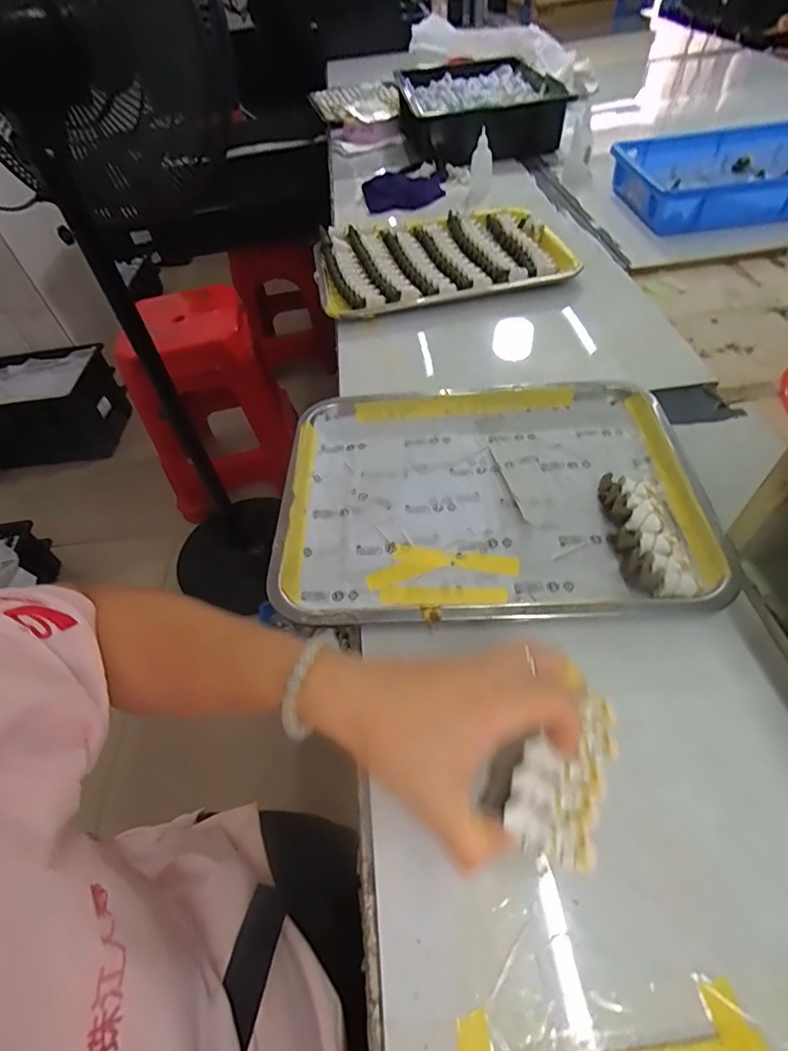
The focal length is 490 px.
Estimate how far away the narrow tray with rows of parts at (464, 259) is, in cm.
71.6
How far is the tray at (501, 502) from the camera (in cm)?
43.7
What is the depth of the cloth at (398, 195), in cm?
96.8
